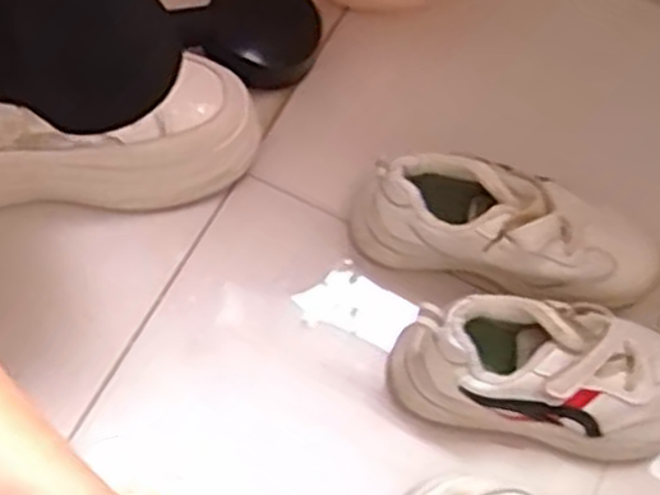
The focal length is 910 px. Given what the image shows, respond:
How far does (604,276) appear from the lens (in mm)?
561

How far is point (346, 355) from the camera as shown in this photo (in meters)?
0.569

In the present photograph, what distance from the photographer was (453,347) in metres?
0.505

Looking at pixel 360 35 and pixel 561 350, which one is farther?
pixel 360 35

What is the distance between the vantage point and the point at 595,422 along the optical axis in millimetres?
528

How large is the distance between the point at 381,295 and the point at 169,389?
0.146 metres

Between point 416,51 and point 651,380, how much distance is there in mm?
299

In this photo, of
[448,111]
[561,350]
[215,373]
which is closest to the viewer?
[561,350]

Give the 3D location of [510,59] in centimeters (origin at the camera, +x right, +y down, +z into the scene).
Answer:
(13.5, -14.2, 68.8)

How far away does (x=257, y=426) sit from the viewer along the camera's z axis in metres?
0.557

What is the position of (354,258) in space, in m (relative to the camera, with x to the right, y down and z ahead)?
(0.016, 0.007, 0.595)

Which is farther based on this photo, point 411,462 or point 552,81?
point 552,81

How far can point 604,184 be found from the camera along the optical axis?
0.656 metres

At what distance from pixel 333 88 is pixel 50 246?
0.734ft

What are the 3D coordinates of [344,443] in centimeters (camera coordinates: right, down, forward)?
(0.8, 11.8, 55.0)

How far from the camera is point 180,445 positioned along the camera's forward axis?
55.3 cm

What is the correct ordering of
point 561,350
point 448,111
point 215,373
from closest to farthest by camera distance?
point 561,350, point 215,373, point 448,111

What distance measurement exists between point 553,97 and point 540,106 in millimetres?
12

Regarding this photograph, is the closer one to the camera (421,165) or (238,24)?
(421,165)

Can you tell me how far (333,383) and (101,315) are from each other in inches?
6.05

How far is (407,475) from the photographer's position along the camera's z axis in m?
0.539

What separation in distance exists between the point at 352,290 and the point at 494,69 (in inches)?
8.64

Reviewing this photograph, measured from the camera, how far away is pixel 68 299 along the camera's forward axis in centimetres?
57.7
